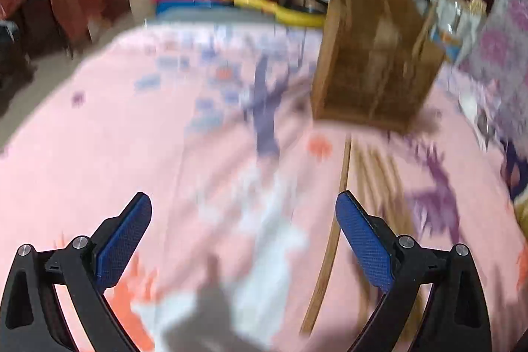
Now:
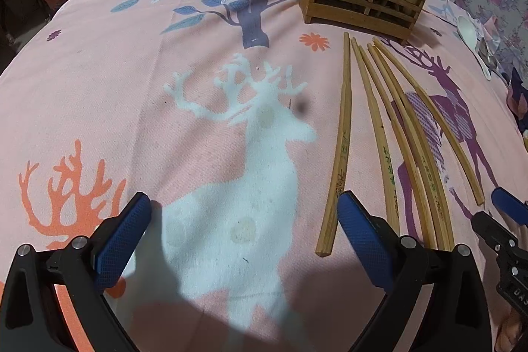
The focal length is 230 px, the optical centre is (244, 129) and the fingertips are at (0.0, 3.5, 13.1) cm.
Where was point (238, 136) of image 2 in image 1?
[248, 242]
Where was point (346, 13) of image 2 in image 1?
[352, 113]
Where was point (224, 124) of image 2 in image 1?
[238, 232]
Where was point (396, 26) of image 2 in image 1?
[397, 121]
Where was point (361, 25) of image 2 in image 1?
[364, 121]
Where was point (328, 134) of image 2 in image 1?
[319, 242]
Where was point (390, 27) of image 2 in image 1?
[391, 122]
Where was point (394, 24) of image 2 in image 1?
[396, 119]
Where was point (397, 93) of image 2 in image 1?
[388, 193]
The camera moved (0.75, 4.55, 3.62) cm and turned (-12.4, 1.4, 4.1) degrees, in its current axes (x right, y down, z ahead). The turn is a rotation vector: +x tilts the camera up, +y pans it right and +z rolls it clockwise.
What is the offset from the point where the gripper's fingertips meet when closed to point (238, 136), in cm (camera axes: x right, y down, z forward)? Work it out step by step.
Match in image 1: (248, 242)
Lens distortion: too large to triangulate
Depth ≈ 13.7 cm
Right of the camera = (x - centre x) × depth / focal length = (238 - 244) × 13.7 / 230 = -0.4 cm
Down from the camera = (y - centre y) × depth / focal length = (136 - 129) × 13.7 / 230 = 0.4 cm
From the fingertips = (right, down, depth) - fingertips = (-0.4, 0.4, 13.7) - (0.0, 3.5, 13.1) = (-0.4, -3.1, 0.6) cm
Between the fingers? no
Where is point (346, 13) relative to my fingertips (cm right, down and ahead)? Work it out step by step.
Match in image 1: (352, 113)
Lens distortion: too large to triangulate
Depth ≈ 21.2 cm
Right of the camera ≈ 11.2 cm
Down from the camera ≈ -12.8 cm
From the fingertips = (right, down, depth) - fingertips = (11.2, -12.8, 21.2) - (0.0, 3.5, 13.1) = (11.2, -16.3, 8.1) cm
Between the fingers? no
